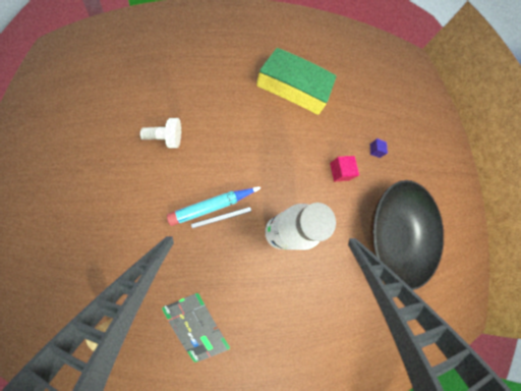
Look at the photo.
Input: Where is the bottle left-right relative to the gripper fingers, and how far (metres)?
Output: right 0.034 m
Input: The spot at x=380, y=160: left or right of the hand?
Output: right
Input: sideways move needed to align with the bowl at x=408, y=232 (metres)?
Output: right 0.243 m
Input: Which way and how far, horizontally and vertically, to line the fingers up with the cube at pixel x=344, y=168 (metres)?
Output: right 0.111 m / up 0.002 m
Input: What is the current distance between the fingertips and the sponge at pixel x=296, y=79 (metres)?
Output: ~0.266 m
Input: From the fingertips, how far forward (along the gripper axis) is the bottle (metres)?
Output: ~0.038 m
